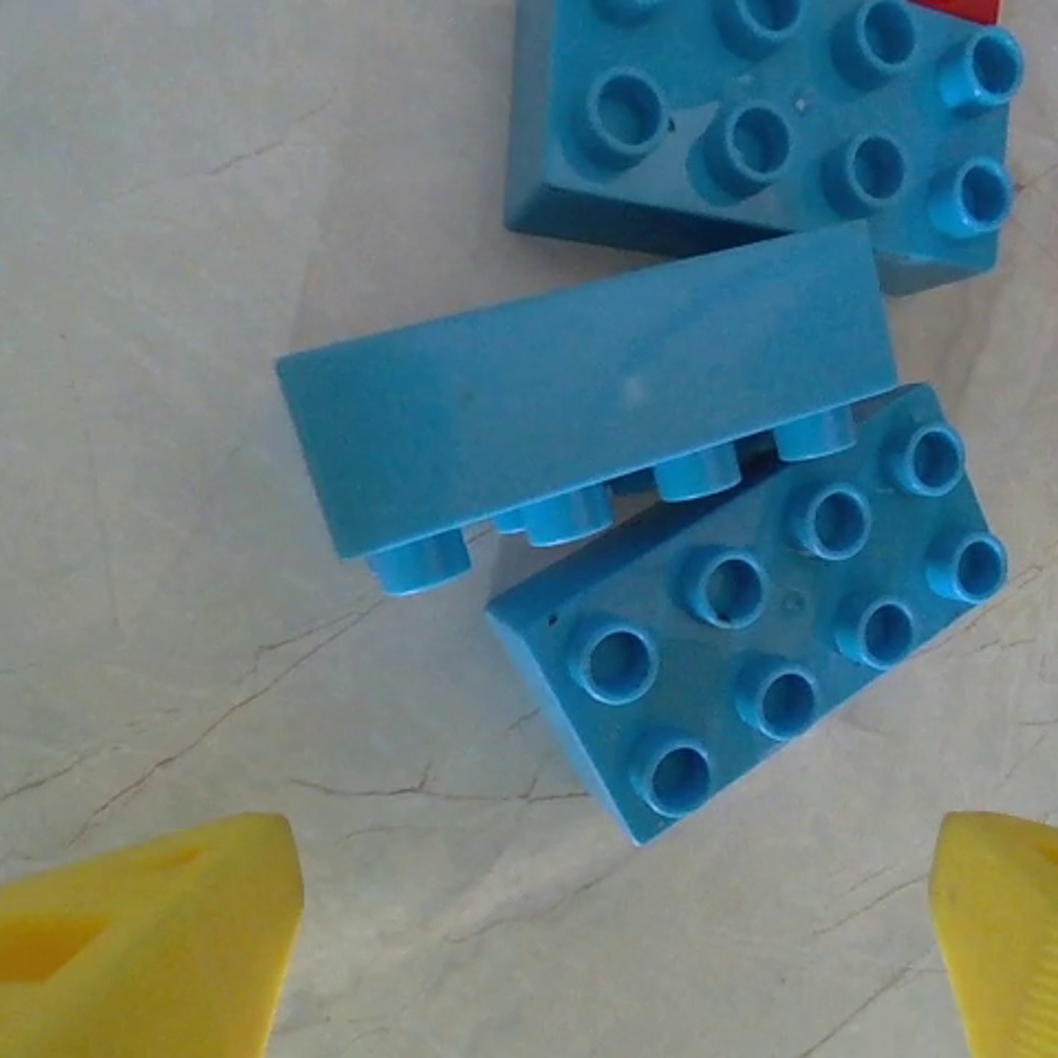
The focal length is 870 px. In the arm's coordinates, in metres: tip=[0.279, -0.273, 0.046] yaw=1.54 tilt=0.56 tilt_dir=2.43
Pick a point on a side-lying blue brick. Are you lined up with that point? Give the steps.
Side-lying blue brick: pixel (589, 406)
Spot straight below the gripper: (540, 783)
Offset right in the picture: about -0.005 m (measured parallel to the ground, though from here the point appears right of the landing spot)
Offset up in the picture: about 0.047 m
Picture right, in the arm's axes = (cos(yaw), sin(yaw)) = (cos(1.54), sin(1.54)) = (0.031, 1.000)
Picture up, in the arm's axes = (-sin(yaw), cos(yaw)) = (-1.000, 0.031)
Move = offset right * picture right + offset up * picture up = -0.005 * (0.031, 1.000) + 0.047 * (-1.000, 0.031) = (-0.047, -0.004) m
Target = tip + move = (0.279, -0.273) + (-0.047, -0.004) = (0.232, -0.277) m
Distance to move = sqrt((-0.047)^2 + (-0.004)^2) = 0.047 m
Lined up (within 0.02 m)? 0.047 >= 0.02, so no
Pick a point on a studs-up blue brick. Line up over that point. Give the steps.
Studs-up blue brick: pixel (754, 620)
Spot straight below the gripper: (540, 783)
Offset right in the picture: about 0.020 m
Offset up in the picture: about 0.024 m
Picture right, in the arm's axes = (cos(yaw), sin(yaw)) = (cos(1.54), sin(1.54)) = (0.031, 1.000)
Picture up, in the arm's axes = (-sin(yaw), cos(yaw)) = (-1.000, 0.031)
Move = offset right * picture right + offset up * picture up = 0.020 * (0.031, 1.000) + 0.024 * (-1.000, 0.031) = (-0.023, 0.021) m
Target = tip + move = (0.279, -0.273) + (-0.023, 0.021) = (0.256, -0.252) m
Distance to move = sqrt((-0.023)^2 + 0.021^2) = 0.031 m
Lined up before the move (within 0.02 m)? 0.031 >= 0.02, so no
